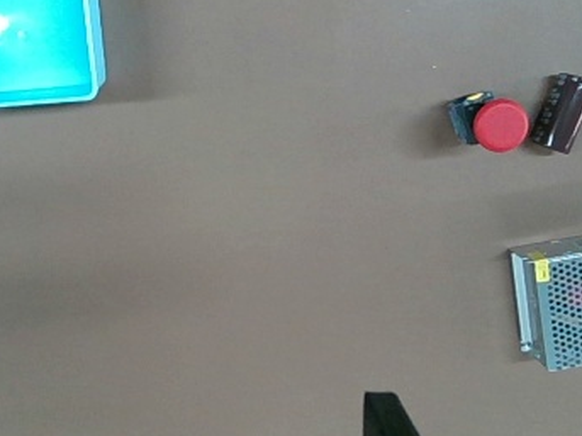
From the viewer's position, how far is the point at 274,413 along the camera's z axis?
612 mm

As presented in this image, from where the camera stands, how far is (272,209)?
1.858 ft

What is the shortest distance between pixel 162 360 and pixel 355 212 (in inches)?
8.49

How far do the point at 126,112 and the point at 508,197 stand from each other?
331mm

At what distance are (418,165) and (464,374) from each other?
19.5 cm

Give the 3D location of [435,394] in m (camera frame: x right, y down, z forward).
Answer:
(0.126, 0.156, 0.621)

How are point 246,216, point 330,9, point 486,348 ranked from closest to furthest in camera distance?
point 330,9
point 246,216
point 486,348

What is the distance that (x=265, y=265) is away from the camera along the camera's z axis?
0.578 meters

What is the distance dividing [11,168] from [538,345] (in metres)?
0.473

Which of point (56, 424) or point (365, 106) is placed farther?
point (56, 424)

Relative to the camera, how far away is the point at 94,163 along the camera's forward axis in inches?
21.35

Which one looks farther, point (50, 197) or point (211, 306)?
point (211, 306)

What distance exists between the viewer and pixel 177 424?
607 mm

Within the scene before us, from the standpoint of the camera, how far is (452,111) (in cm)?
54.8

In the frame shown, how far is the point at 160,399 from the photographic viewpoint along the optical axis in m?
0.600

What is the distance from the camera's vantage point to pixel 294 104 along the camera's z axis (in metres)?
0.546

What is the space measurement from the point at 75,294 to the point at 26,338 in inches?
2.45

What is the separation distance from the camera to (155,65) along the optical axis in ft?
1.731

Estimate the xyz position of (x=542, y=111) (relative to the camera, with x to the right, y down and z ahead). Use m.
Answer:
(0.206, -0.090, 0.564)

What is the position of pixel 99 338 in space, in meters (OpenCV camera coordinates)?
(-0.172, 0.107, 0.581)

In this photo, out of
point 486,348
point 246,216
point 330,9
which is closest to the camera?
point 330,9

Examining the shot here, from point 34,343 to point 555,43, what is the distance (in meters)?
0.514
